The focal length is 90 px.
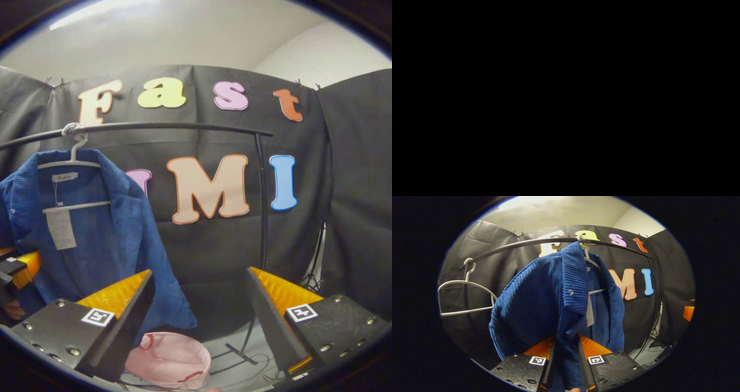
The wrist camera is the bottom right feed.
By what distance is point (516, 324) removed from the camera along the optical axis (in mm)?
94

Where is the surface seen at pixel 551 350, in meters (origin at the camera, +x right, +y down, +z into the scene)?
(-0.017, 0.073, 0.083)

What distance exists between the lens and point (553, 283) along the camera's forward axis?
0.105 meters

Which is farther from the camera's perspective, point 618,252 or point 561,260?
point 618,252

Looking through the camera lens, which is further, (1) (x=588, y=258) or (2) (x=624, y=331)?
(2) (x=624, y=331)

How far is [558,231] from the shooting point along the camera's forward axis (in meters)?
0.589

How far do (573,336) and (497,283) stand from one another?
25.56 inches

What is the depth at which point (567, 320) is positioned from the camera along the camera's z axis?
111 millimetres

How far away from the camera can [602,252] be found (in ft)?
1.873

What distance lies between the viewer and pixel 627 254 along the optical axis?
1.851 ft

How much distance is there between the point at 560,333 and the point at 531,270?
101 millimetres

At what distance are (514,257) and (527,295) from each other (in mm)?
761

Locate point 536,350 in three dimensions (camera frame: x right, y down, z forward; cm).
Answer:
(-3.5, 7.4, 8.1)

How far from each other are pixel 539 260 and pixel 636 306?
76.1 cm

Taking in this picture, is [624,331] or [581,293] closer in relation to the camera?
[581,293]

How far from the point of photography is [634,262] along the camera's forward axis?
55.7 centimetres

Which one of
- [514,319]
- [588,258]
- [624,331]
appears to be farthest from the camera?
[624,331]

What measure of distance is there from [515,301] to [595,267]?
0.663ft

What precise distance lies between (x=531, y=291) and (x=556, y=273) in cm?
4.0

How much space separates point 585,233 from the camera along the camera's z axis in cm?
58.0

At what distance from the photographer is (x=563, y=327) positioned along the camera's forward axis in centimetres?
11.1

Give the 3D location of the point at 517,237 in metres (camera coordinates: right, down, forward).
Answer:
(-0.511, -0.706, 0.625)

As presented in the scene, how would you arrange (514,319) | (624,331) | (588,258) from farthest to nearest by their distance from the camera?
(624,331) → (588,258) → (514,319)
